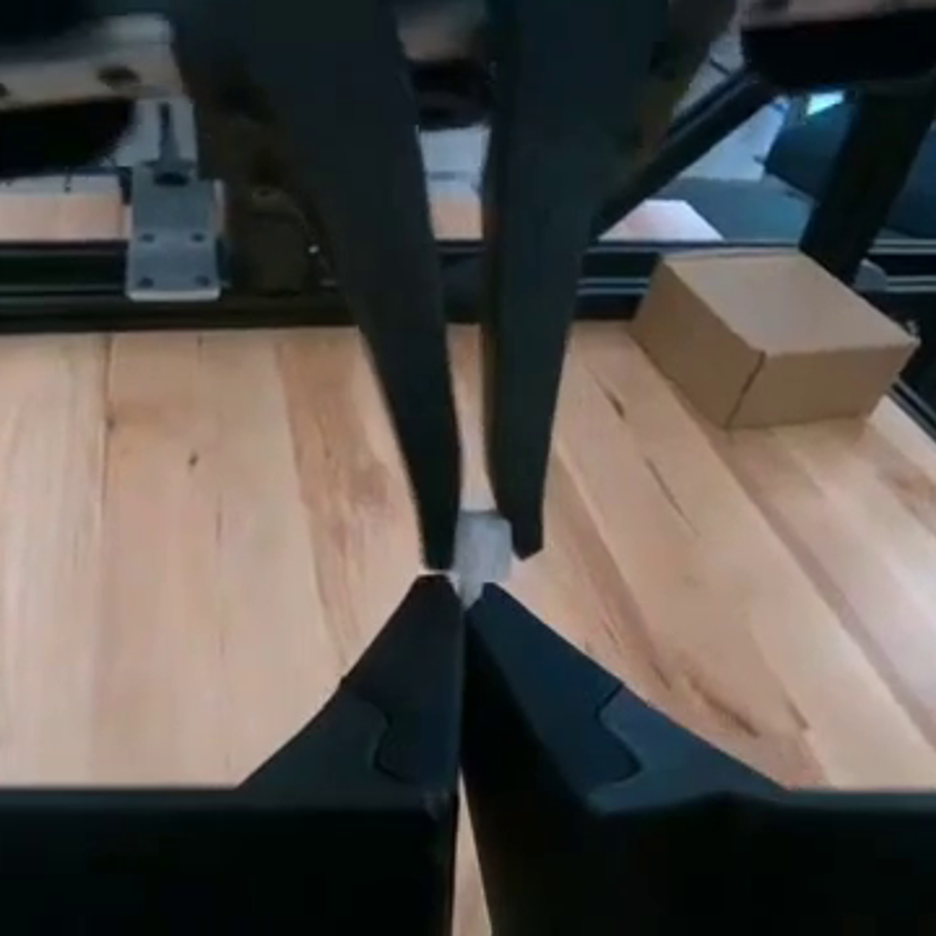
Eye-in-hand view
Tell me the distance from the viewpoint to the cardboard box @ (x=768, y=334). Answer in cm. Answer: 44.8 centimetres
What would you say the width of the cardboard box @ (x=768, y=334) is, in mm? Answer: 143 millimetres
